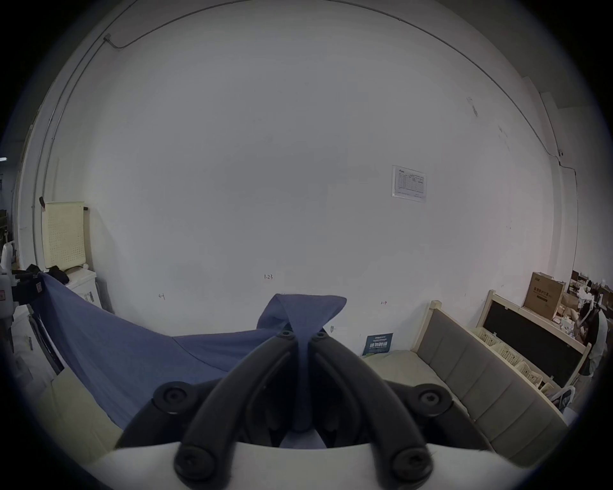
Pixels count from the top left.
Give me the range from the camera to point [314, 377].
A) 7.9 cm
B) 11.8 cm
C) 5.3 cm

A

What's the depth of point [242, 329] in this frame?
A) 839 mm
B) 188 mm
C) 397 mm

A

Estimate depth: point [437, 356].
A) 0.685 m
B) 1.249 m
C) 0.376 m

A

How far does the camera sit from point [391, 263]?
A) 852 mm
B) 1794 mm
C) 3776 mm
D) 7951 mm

A

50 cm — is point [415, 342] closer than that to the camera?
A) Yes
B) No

B

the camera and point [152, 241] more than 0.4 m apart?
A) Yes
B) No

A

